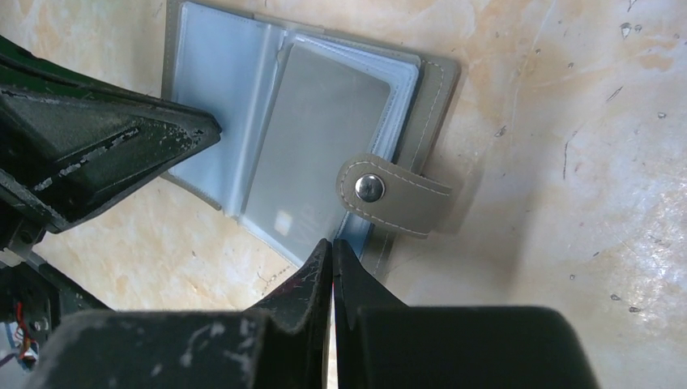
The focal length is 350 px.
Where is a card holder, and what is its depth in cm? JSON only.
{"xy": [313, 100], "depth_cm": 15.7}
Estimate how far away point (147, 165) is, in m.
0.170
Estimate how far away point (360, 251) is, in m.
0.154
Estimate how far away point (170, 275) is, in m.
0.239
